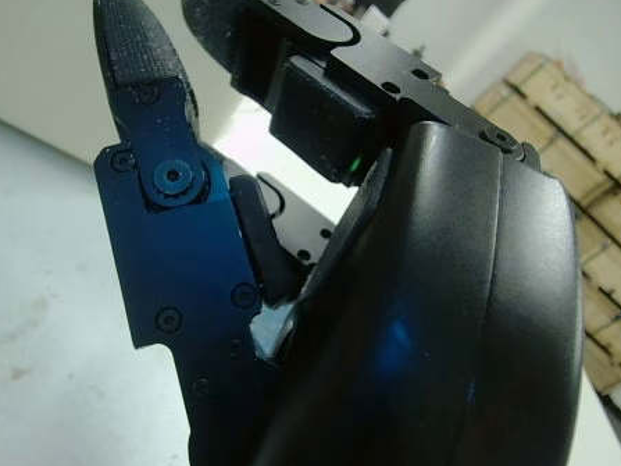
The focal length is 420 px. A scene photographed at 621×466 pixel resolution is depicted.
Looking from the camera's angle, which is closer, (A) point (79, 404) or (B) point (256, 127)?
(A) point (79, 404)

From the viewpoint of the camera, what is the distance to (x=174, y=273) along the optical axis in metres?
0.07

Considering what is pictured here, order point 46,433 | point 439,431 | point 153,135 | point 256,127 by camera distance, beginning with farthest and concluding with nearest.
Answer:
point 256,127
point 46,433
point 153,135
point 439,431

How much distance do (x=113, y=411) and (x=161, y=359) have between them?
3.4 cm

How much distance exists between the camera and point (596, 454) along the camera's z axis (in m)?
0.47

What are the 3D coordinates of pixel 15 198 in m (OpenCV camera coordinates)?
(-0.151, -0.018, 0.203)

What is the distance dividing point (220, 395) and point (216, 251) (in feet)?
0.08

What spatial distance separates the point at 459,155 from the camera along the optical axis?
72mm

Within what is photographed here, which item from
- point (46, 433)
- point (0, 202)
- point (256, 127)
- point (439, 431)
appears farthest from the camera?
point (256, 127)

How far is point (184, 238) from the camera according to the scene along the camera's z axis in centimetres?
7.1

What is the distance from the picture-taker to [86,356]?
17.7 cm

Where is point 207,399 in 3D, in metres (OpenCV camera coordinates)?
(-0.017, 0.027, 0.069)

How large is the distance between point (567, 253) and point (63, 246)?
0.21m

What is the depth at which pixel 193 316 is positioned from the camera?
70mm

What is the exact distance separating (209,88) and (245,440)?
0.682 ft

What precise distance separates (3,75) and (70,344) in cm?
15.5

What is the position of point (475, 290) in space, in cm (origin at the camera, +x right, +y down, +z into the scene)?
(2.2, 0.8, 5.8)

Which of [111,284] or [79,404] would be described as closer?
[79,404]

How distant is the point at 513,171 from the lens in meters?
0.07

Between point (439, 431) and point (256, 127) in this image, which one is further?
point (256, 127)

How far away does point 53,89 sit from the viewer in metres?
0.23

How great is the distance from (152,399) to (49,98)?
0.578 ft

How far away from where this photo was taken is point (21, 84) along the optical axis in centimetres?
22.0
